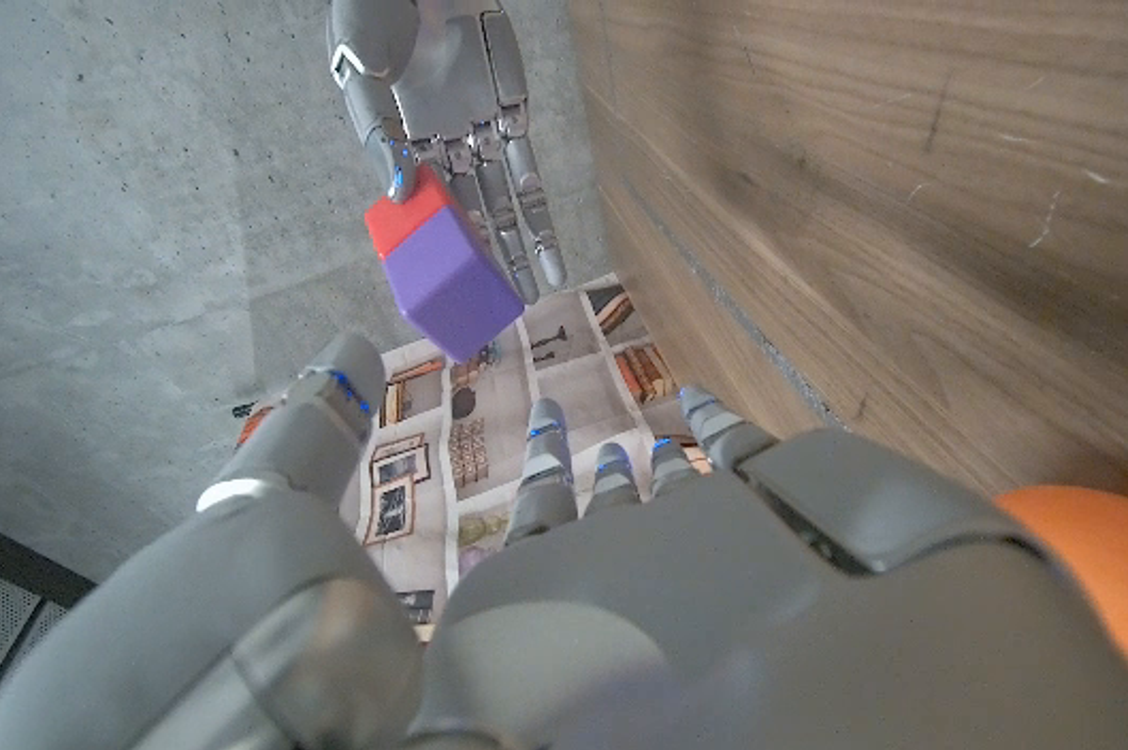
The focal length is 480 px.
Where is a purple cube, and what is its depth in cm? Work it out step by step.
Position in the image: (453, 286)
Endpoints: (409, 234), (491, 339)
Apparent span = √((491 − 409)² + (339 − 234)²) = 133 px
Real span ≈ 5.5 cm
Distance from the camera = focal length × real span / apparent span = 480 × 5.5 / 133 = 19.8 cm
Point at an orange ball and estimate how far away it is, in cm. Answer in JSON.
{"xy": [1118, 601], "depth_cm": 13.0}
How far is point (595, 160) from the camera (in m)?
0.880
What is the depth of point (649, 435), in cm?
70.9
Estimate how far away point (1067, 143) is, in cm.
15.3
